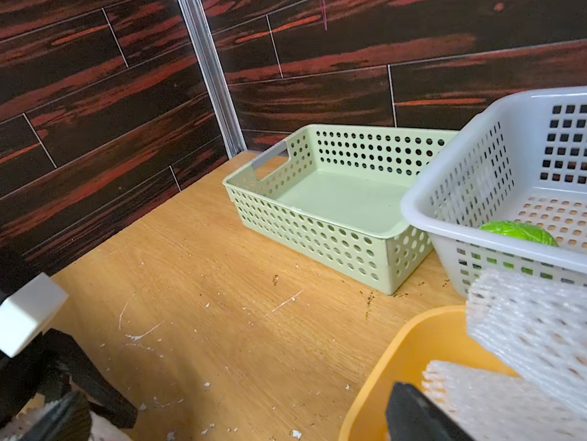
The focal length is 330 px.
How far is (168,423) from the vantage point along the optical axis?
0.302 m

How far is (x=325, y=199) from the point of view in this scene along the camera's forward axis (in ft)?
1.793

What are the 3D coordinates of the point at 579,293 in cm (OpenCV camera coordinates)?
(12.8, 3.1, 17.8)

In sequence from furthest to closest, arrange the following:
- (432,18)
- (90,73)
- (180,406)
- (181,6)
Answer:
1. (181,6)
2. (90,73)
3. (432,18)
4. (180,406)

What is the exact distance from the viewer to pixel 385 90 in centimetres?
54.2

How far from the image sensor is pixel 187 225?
0.600m

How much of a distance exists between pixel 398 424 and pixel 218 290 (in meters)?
0.368

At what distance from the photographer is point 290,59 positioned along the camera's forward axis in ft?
2.059

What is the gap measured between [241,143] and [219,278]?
0.509 meters

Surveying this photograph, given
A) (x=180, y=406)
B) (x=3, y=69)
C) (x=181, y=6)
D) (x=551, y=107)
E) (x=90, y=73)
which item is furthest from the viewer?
(x=181, y=6)

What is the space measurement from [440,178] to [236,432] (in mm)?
285

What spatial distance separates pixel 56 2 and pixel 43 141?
9.80 inches

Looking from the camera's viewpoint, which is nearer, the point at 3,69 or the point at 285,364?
the point at 285,364

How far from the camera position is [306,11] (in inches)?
21.79

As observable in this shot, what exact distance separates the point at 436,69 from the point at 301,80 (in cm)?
24.4

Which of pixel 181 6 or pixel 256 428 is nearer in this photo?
pixel 256 428

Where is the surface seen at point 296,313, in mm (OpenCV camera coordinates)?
(0, 98, 379)

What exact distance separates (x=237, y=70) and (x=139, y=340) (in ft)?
1.958

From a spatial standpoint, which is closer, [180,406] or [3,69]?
[180,406]

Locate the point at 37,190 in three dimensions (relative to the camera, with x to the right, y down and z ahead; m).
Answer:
(-0.528, -0.059, 0.588)

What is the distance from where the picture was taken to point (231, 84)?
79.7 centimetres

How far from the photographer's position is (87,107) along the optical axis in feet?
2.048

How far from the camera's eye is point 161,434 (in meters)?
0.294
